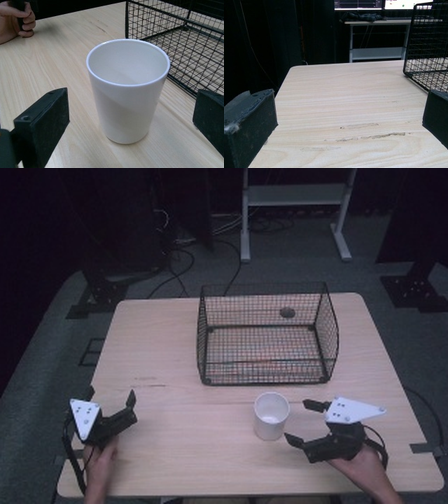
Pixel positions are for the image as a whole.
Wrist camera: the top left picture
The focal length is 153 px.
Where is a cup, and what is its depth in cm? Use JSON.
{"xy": [128, 88], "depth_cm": 11.1}
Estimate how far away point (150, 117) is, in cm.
16.1
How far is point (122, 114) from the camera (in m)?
0.137
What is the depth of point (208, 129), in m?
0.082
